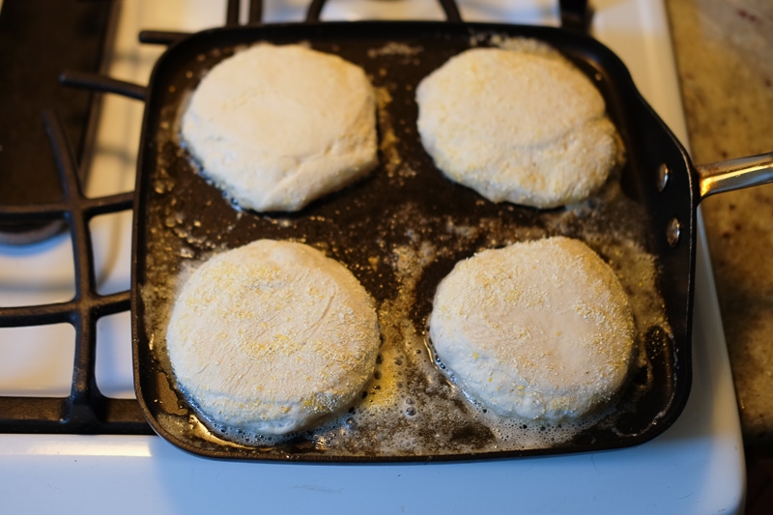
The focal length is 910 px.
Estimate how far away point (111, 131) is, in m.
0.524
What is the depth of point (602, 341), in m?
0.433
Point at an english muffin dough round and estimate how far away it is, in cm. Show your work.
Location: (272, 336)
Opposite edges: (166, 346), (377, 329)
Span in the image = √((377 − 166)² + (346 − 329)²) = 212 px
Real span ≈ 10.0 cm
Depth = focal length × real span ÷ span in the image = 910 × 10.0 ÷ 212 = 42.9 cm
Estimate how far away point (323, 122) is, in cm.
48.5
